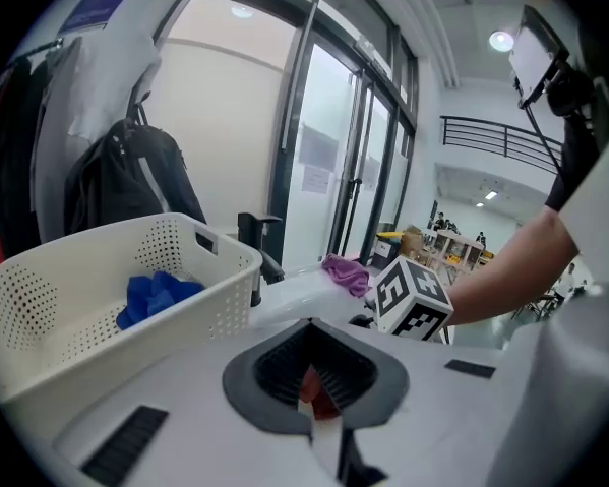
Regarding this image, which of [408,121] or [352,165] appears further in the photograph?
[408,121]

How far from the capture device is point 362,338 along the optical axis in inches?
2.85

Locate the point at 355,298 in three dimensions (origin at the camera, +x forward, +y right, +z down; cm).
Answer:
(37.3, 13.1, 14.2)

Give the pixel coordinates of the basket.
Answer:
[101,303]

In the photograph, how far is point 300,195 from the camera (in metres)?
1.248

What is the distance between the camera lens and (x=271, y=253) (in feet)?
4.053

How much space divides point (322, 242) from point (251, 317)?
56.69 inches

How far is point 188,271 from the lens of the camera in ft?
0.852

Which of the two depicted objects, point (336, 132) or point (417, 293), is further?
point (336, 132)

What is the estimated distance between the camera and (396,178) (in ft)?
7.353

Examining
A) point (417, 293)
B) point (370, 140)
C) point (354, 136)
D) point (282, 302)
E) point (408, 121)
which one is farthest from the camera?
point (408, 121)

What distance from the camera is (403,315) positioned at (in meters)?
0.123

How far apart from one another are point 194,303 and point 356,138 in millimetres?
1767

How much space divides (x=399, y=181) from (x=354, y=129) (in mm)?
1583

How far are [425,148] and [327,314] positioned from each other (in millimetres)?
3400

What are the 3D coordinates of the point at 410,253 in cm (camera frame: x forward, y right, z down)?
(214.0, 167.2, 16.0)

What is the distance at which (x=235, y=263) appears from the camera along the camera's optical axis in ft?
0.609

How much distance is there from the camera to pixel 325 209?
4.922 ft
